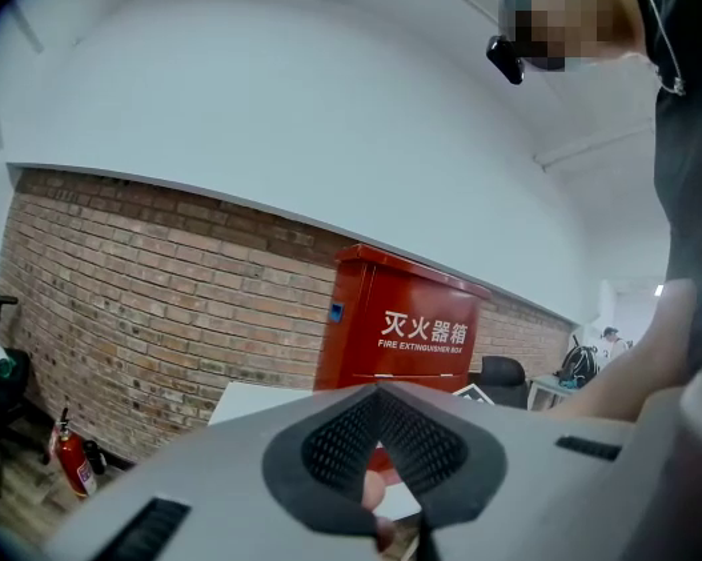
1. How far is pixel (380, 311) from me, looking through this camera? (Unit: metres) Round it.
The camera is 0.34 metres from pixel (380, 311).
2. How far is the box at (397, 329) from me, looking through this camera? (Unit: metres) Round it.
The camera is 0.35 metres from the box at (397, 329).
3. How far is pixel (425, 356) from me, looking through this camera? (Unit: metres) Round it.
The camera is 0.37 metres from pixel (425, 356).
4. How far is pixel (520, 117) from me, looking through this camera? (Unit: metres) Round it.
The camera is 1.19 metres from pixel (520, 117).
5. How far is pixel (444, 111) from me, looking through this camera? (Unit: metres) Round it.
The camera is 0.92 metres from pixel (444, 111).
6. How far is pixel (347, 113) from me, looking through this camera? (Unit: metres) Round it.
The camera is 0.75 metres from pixel (347, 113).
